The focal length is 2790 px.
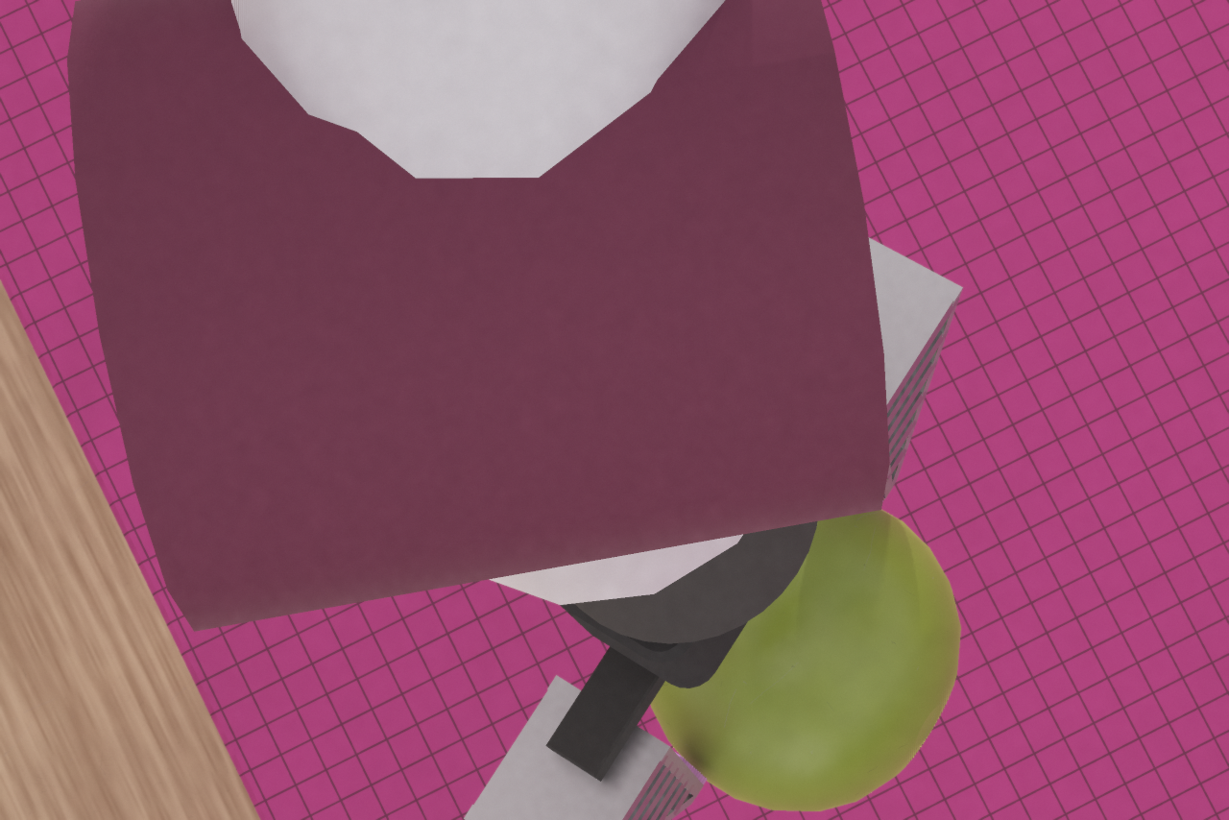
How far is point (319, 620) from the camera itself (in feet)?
2.955

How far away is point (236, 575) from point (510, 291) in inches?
2.32

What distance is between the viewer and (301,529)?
39.1 centimetres

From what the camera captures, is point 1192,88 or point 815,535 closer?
point 815,535

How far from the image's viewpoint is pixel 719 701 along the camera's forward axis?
624 millimetres

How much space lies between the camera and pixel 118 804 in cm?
182.0

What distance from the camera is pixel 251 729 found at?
89.6 cm

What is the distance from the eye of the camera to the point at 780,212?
376 millimetres

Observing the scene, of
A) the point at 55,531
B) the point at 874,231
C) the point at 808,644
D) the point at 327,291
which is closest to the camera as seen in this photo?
the point at 327,291

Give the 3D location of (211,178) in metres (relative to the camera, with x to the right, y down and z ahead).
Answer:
(-0.054, -0.031, 0.376)

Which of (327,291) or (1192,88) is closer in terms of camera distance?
(327,291)

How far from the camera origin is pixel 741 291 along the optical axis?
0.379m

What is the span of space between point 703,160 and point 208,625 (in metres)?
0.104

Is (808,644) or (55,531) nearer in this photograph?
(808,644)

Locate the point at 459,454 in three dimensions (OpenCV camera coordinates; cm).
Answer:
(-2.1, 0.6, 38.5)

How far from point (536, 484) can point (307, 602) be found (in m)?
0.044

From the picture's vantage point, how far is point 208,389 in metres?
0.377

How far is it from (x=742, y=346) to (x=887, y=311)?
21.3 cm

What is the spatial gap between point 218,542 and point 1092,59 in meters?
0.592

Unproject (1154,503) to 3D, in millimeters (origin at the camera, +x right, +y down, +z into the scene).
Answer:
(176, 30, 907)

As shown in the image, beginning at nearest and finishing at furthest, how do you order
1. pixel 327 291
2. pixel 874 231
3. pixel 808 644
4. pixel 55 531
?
1. pixel 327 291
2. pixel 808 644
3. pixel 874 231
4. pixel 55 531

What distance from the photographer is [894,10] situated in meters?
0.927

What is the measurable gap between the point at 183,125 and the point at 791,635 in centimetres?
27.2
